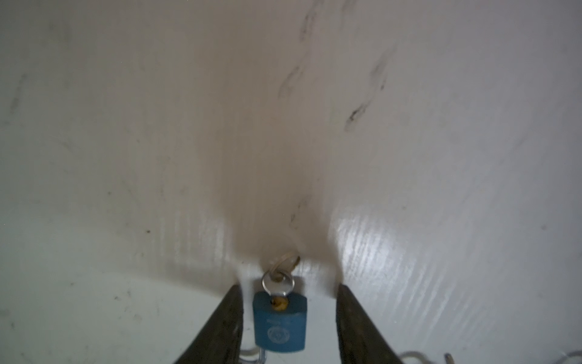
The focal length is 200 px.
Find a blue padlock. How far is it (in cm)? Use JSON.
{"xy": [279, 326], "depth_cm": 9.3}
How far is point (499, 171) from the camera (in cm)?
8.0
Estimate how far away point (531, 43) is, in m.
0.066
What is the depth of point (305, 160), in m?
0.077
